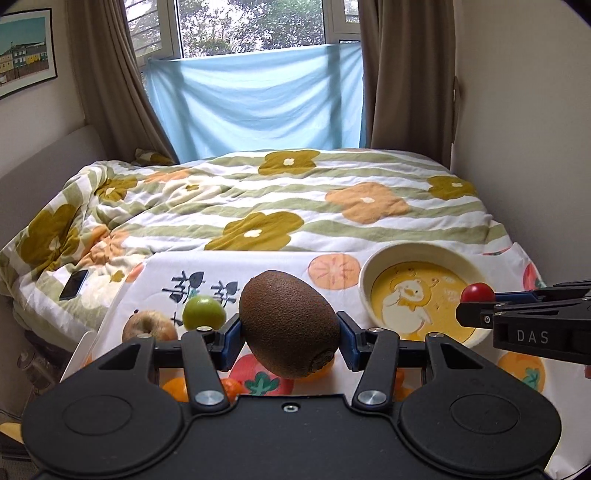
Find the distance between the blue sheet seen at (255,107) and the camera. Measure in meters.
1.431
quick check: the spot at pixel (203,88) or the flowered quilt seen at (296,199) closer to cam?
flowered quilt seen at (296,199)
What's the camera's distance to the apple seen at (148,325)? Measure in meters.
0.282
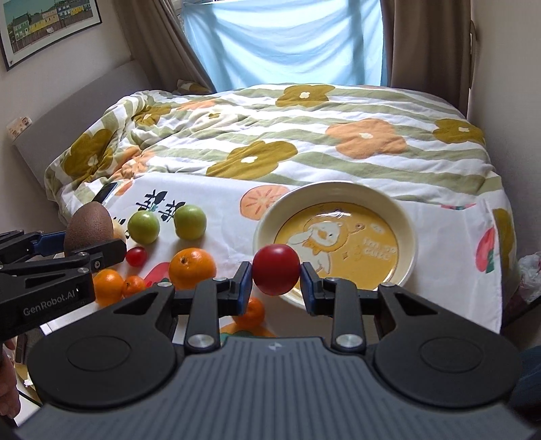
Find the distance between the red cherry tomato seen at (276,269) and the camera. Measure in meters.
0.133
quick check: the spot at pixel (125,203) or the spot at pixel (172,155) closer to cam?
spot at pixel (125,203)
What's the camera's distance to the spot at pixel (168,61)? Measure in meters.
1.513
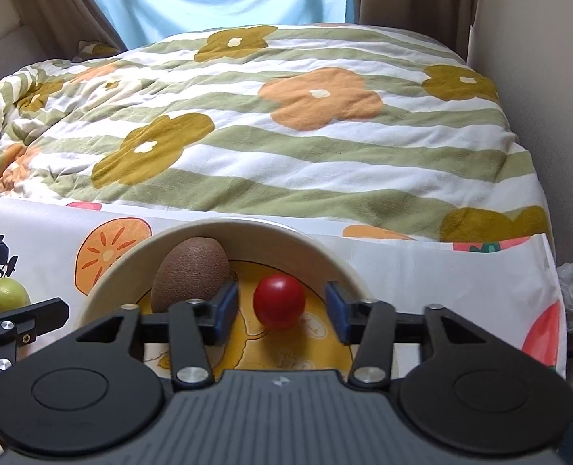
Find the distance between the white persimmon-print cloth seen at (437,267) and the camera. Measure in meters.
0.199
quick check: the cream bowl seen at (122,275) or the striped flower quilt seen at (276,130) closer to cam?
cream bowl
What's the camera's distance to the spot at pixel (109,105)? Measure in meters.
0.749
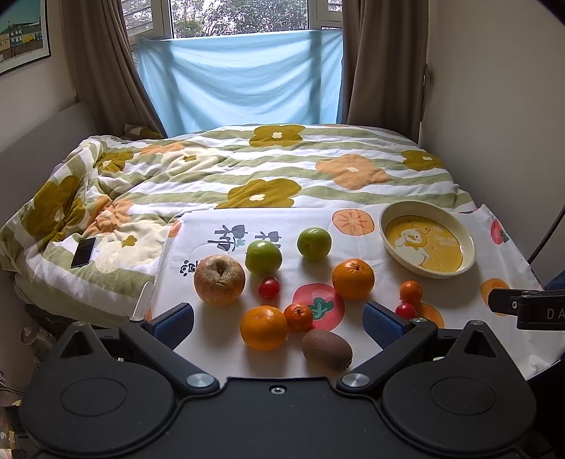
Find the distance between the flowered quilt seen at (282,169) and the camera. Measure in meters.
0.983
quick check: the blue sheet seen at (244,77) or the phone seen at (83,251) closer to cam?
phone
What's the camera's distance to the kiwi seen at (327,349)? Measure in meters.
0.278
